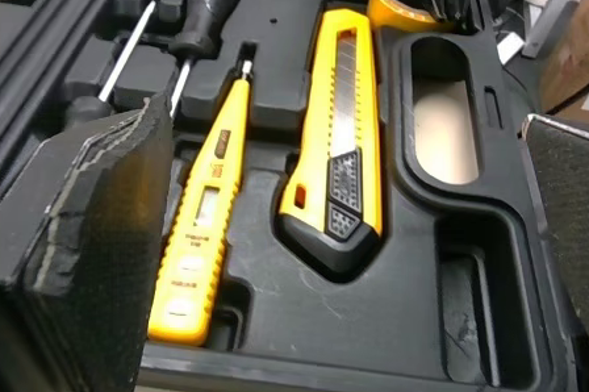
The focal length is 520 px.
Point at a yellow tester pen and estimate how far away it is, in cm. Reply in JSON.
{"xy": [192, 263], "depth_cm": 16.7}
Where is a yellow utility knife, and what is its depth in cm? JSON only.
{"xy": [330, 211], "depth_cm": 17.8}
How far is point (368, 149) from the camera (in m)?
0.198
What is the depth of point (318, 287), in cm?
16.5
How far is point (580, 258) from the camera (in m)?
0.083
